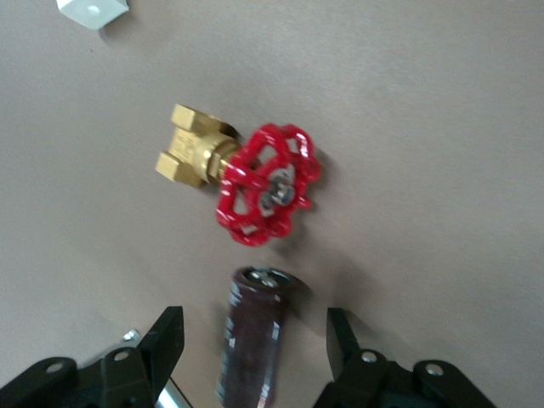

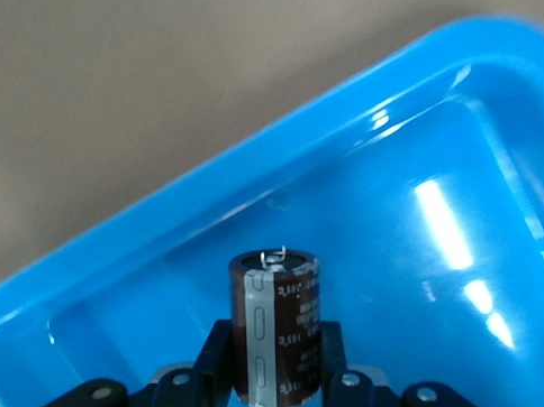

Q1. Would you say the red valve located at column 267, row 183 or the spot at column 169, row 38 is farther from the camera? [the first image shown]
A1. The spot at column 169, row 38.

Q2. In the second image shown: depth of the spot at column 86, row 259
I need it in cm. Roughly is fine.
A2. 16 cm.

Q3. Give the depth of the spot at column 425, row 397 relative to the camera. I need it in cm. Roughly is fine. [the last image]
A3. 11 cm.

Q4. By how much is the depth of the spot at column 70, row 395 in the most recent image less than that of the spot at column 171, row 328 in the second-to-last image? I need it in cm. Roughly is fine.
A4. 3 cm.

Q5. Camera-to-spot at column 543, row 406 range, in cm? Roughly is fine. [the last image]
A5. 19 cm.

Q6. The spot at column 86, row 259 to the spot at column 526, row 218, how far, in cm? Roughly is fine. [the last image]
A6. 17 cm.

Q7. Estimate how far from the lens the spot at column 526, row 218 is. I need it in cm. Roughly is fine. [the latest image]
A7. 17 cm.

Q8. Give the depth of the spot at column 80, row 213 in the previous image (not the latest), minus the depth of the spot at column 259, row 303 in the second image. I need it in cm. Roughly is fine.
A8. 7 cm.

